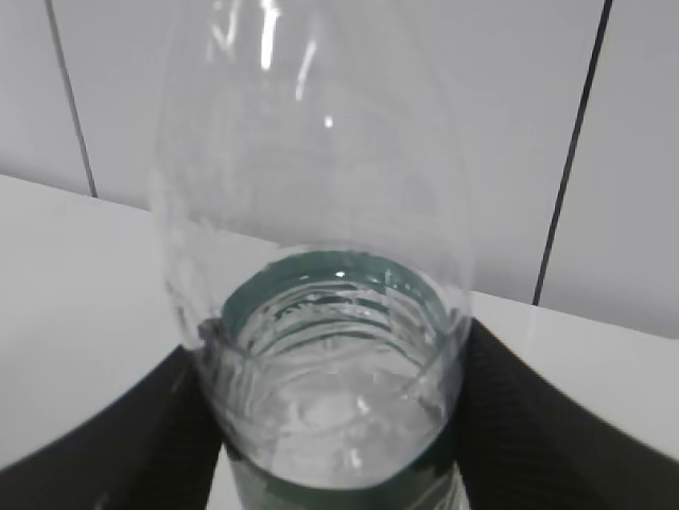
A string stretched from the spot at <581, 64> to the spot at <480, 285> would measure 16.7 centimeters.
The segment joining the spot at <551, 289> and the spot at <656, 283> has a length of 6.3 centimeters.
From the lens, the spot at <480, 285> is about 38.8 centimeters away.
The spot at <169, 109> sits 41.6 centimeters from the camera.
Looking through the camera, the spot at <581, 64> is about 28.9 centimeters away.
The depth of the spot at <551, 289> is 36.7 centimeters.
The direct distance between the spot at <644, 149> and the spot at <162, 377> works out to 29.9 centimeters.
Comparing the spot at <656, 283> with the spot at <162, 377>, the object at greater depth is the spot at <656, 283>.
